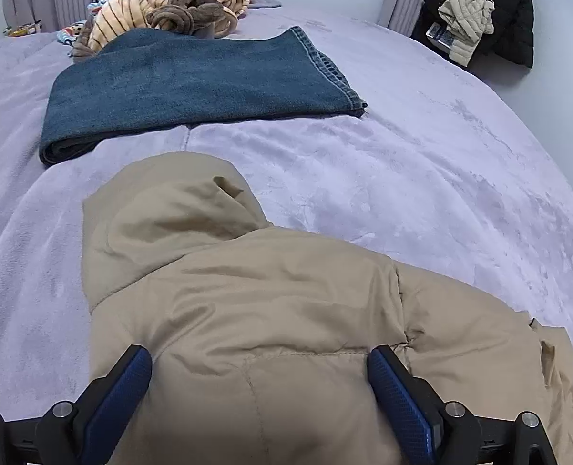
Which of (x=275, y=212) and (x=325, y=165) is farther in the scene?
(x=325, y=165)

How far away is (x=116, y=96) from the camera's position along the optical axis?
29.6 cm

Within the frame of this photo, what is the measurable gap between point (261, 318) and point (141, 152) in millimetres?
242

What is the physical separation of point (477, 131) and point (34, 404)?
0.800m

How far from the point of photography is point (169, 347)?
0.103 meters

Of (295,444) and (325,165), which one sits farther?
(325,165)

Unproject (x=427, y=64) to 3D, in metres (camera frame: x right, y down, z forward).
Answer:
(0.461, -0.551, 0.763)

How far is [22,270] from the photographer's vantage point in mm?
164

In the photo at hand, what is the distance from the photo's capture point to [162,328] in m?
0.105

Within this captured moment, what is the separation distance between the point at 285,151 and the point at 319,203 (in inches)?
3.06

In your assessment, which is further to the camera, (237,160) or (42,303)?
(237,160)

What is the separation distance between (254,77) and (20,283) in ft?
1.196

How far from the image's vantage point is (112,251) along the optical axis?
0.127 metres

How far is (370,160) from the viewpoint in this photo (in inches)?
12.90

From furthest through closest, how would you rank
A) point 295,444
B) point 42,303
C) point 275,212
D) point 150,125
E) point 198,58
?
point 198,58, point 150,125, point 275,212, point 42,303, point 295,444

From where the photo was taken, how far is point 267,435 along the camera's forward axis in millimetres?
85

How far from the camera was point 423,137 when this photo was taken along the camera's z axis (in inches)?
16.29

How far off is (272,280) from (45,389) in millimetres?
169

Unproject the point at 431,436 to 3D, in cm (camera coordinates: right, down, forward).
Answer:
(4.2, 5.4, 6.0)

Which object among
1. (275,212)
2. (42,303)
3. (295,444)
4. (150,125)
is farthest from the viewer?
(150,125)

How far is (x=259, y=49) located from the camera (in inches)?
16.47

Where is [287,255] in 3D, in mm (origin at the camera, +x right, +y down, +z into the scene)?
(0, 10, 131)

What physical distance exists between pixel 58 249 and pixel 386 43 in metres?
1.043
